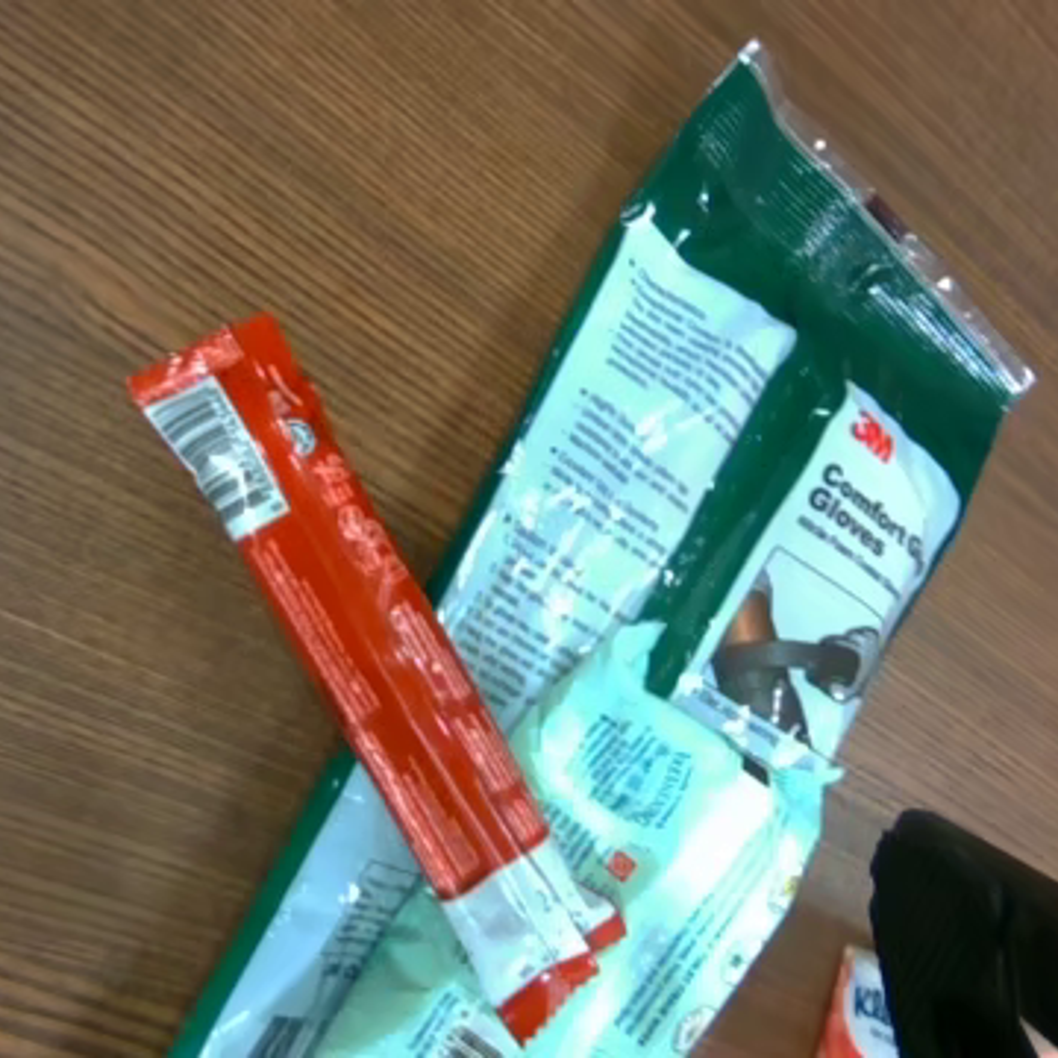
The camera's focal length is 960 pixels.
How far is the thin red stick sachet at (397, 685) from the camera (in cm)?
19.4
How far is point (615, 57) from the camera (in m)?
0.222
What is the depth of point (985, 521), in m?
0.284
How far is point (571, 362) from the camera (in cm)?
21.6
